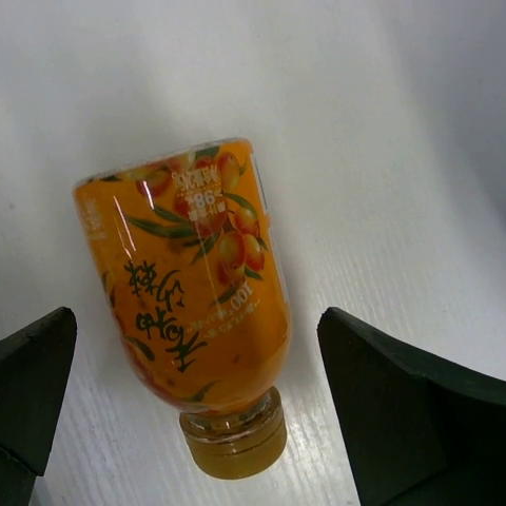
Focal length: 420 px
orange bottle pixel:
column 187, row 305
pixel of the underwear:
not visible
